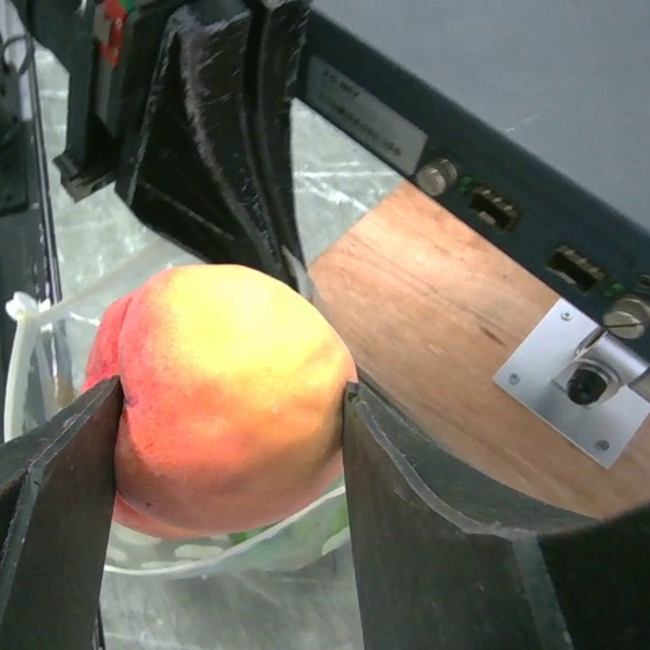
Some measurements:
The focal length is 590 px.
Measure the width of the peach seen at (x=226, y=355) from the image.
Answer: 2.3 inches
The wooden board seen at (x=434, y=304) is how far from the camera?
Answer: 18.9 inches
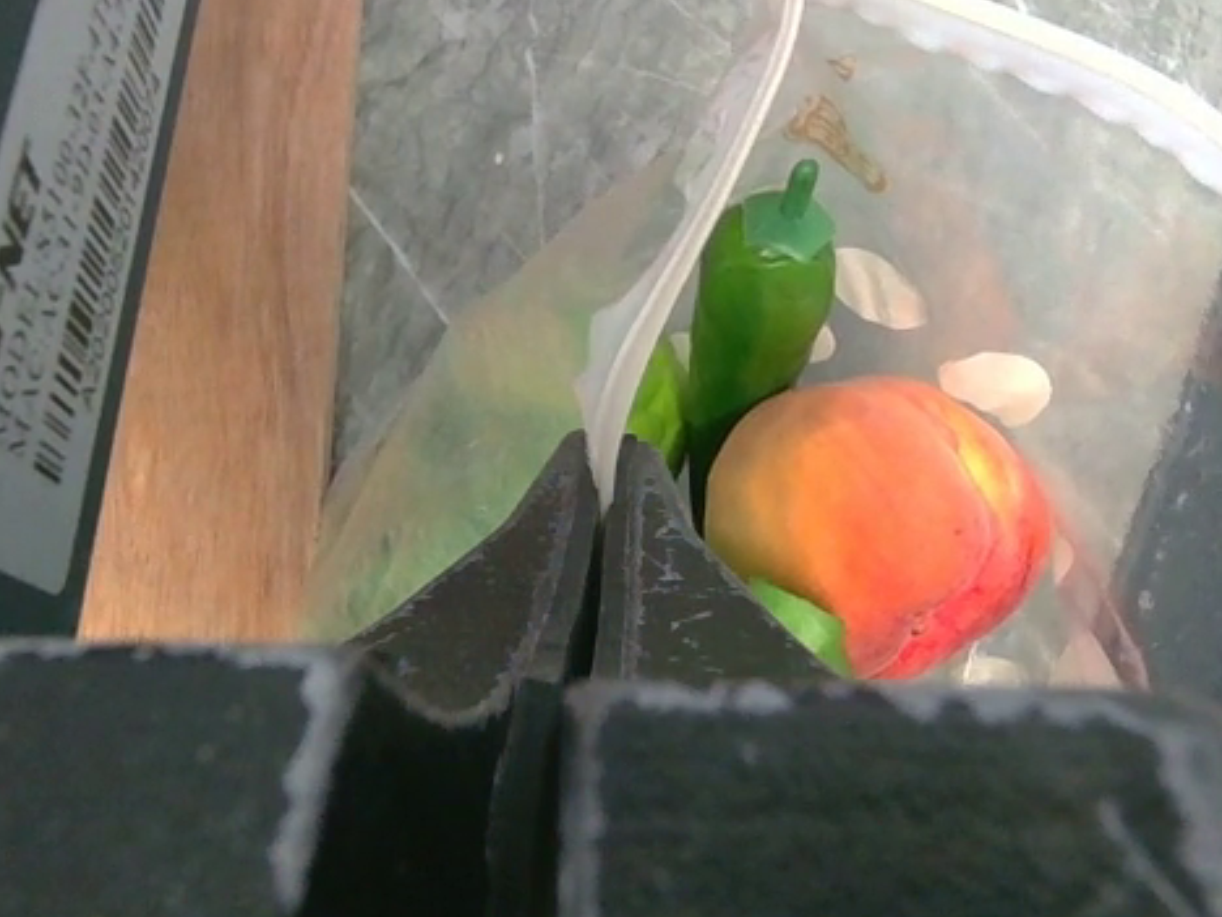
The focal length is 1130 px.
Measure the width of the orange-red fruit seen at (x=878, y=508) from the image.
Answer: 2.8 inches
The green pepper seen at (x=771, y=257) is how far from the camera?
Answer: 9.4 inches
